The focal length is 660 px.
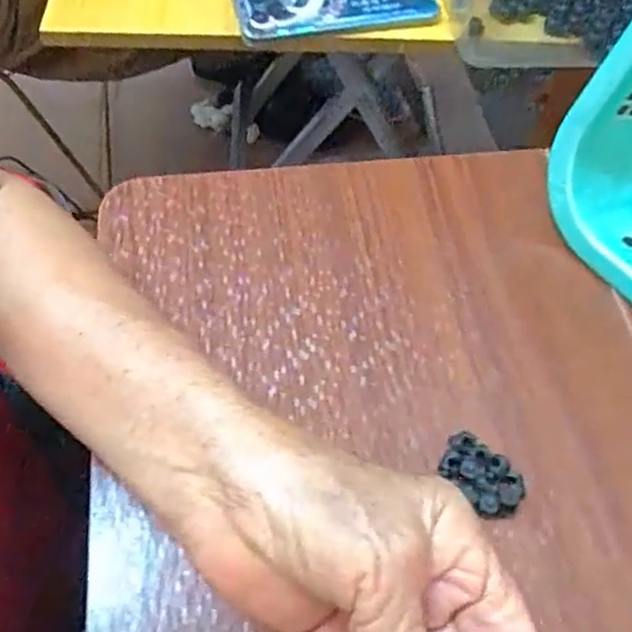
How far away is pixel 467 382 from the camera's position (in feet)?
1.150

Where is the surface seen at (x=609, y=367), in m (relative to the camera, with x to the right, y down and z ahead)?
(0.153, 0.026, 0.359)

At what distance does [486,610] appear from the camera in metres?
0.211

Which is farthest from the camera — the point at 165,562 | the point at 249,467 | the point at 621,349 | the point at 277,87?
the point at 277,87

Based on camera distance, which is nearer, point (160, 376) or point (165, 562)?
point (160, 376)

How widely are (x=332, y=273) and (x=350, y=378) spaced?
0.212ft

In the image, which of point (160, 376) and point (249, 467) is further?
point (160, 376)

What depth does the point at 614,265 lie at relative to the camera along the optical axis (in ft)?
1.247

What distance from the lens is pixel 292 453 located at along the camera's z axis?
20.3cm

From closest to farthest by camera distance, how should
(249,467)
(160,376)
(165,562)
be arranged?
(249,467) → (160,376) → (165,562)

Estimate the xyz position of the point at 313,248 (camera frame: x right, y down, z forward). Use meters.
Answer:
(-0.003, -0.040, 0.381)

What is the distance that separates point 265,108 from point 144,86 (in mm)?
240

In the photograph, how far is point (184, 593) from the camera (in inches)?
11.36

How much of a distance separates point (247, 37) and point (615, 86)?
28.5 centimetres

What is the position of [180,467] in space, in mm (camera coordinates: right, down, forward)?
(-45, 49, 215)

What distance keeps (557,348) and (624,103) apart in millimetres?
140

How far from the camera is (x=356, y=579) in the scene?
0.624 ft

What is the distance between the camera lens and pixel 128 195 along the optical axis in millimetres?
390

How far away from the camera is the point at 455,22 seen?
546 millimetres

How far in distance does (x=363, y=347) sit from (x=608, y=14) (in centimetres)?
40.1

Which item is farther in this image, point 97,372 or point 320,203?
point 320,203

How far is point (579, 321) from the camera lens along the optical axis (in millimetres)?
371

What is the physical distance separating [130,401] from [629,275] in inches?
11.26
